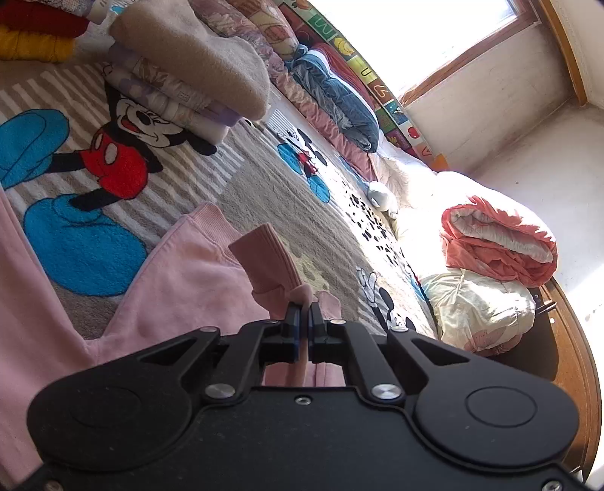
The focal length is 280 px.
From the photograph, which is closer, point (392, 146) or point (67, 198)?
point (67, 198)

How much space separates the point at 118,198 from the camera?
0.212 m

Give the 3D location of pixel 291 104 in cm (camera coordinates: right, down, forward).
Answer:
(-4.9, -57.0, 105.0)

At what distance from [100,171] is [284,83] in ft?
3.287

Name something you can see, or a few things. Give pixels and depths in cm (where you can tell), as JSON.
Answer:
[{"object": "rolled coral quilt", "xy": [498, 242], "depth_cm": 83.4}, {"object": "ribbed cuff", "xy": [265, 254]}]

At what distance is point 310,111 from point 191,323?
1077 millimetres

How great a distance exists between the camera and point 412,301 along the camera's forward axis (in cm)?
74.9

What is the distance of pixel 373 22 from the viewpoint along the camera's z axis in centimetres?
122.3

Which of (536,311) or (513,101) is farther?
(513,101)

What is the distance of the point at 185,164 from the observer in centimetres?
31.5

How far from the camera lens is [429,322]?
2.516ft

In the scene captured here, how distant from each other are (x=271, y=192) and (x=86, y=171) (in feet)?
0.983

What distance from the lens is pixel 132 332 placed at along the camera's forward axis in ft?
0.526

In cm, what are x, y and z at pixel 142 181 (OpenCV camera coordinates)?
(-16.3, -6.4, 24.8)

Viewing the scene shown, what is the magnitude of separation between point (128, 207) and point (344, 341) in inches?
8.86

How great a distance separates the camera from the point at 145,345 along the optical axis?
16.6 cm

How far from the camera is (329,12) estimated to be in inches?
47.13

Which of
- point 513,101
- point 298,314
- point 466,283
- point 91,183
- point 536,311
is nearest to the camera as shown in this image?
point 298,314
